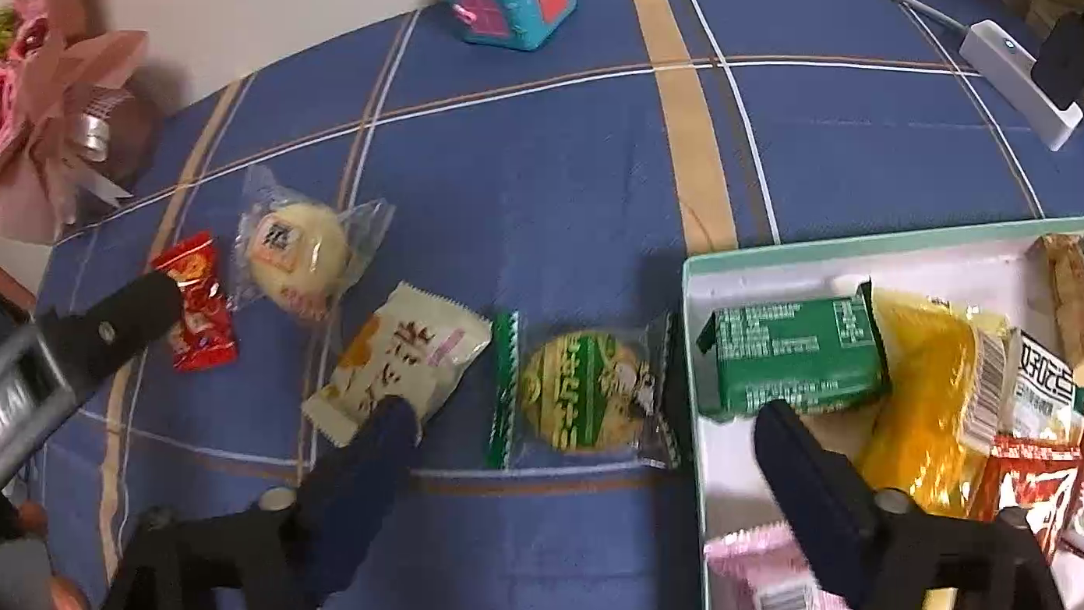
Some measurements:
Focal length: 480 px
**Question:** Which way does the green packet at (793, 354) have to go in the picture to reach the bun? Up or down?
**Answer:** Up

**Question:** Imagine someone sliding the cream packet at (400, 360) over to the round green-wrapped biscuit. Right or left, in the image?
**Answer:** Right

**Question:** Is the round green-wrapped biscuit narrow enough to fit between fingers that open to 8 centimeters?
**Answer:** Yep

